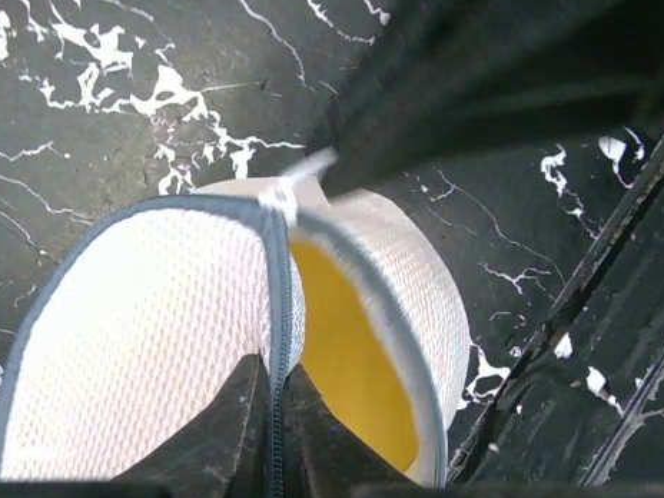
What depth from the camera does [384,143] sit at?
0.149 metres

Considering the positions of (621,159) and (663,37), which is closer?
(663,37)

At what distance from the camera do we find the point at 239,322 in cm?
14.5

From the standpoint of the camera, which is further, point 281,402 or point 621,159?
point 621,159

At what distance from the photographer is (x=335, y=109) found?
15.7cm

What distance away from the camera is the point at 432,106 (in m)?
0.138

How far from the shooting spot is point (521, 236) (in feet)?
1.184

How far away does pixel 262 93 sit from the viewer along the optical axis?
32.1 centimetres

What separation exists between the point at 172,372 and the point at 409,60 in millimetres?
95

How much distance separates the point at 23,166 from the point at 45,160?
0.010 metres

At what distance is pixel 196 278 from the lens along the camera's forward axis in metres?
0.155

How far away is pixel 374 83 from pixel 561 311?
262 mm

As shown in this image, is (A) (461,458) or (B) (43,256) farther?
(A) (461,458)

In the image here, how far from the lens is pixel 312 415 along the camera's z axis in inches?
3.91

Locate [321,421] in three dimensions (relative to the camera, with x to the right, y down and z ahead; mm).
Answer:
(-2, 28, 98)

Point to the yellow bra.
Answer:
(348, 365)

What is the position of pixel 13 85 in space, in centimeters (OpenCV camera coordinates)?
(-15.1, -7.8, 28.5)

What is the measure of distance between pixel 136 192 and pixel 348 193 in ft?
0.559
